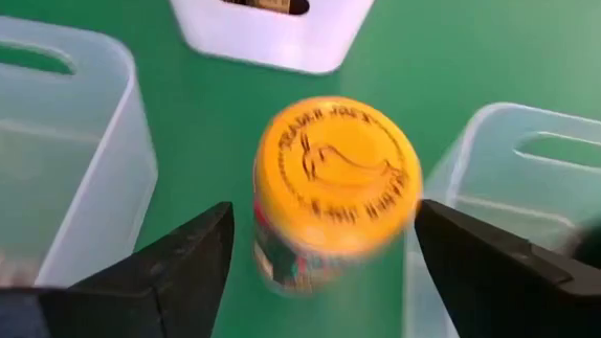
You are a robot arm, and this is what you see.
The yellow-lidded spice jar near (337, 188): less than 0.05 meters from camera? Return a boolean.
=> False
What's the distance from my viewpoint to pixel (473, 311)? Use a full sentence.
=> The picture puts pixel (473, 311) at a depth of 0.080 meters.
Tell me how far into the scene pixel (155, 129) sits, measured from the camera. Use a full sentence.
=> In camera coordinates, pixel (155, 129) has a depth of 0.222 meters.
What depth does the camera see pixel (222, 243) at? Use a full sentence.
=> As far as I can tell, pixel (222, 243) is 0.092 meters from the camera.
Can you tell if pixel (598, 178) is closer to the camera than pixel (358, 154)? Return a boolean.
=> False
